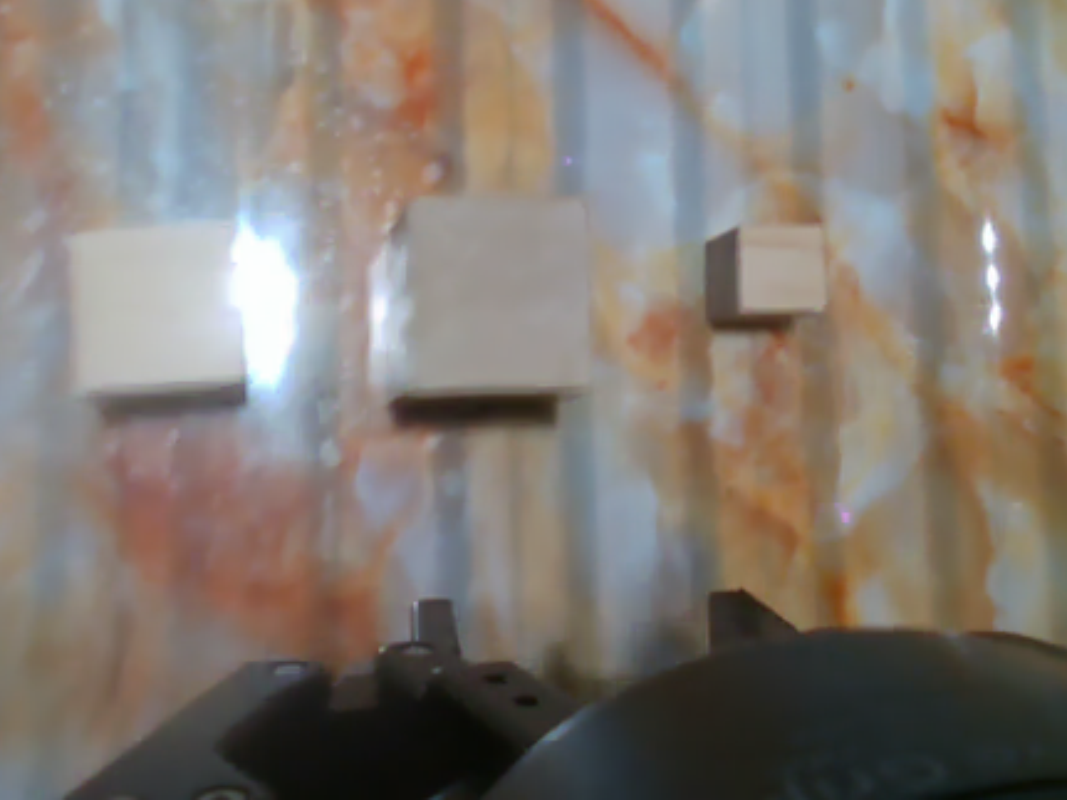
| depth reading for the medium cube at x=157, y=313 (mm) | 336 |
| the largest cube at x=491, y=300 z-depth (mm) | 336 |
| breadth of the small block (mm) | 41 |
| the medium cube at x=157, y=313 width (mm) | 50 |
